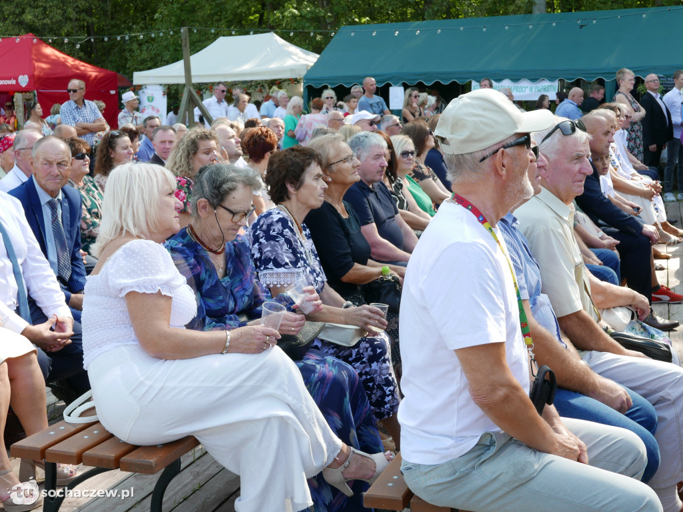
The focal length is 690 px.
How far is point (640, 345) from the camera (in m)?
3.328
